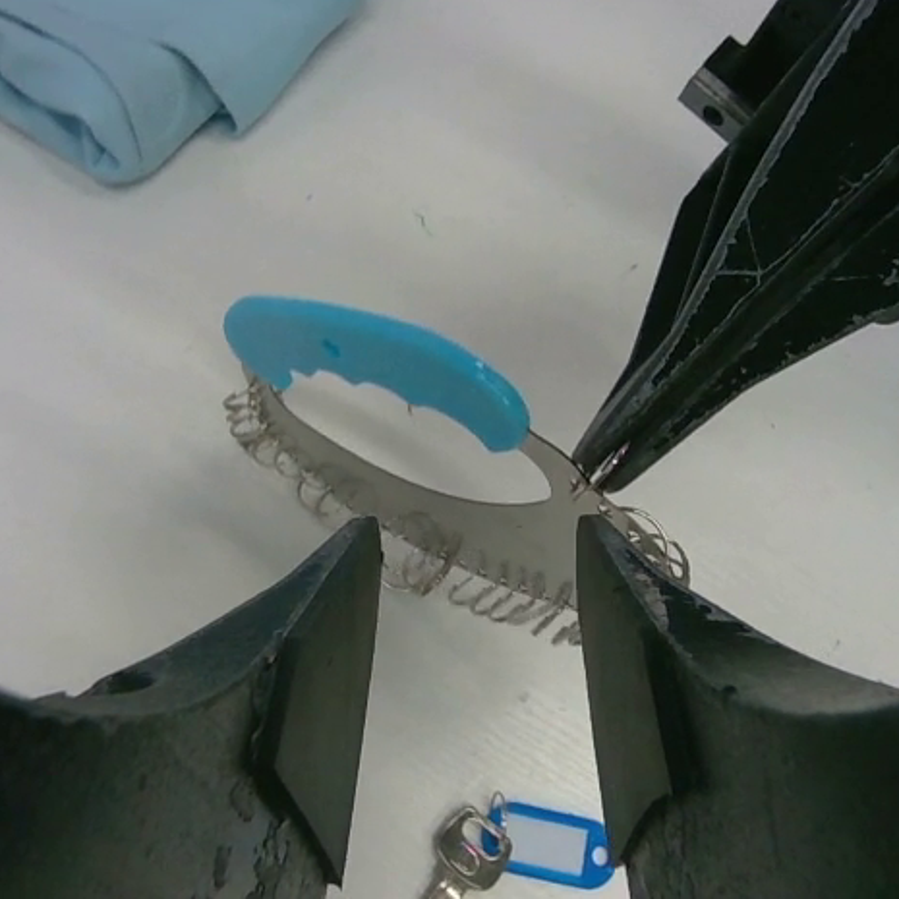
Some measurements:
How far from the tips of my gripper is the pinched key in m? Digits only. 0.161
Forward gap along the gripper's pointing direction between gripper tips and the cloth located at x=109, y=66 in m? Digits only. 0.248
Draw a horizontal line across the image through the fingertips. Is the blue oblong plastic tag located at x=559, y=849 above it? No
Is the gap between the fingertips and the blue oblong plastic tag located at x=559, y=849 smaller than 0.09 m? No
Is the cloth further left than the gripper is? Yes
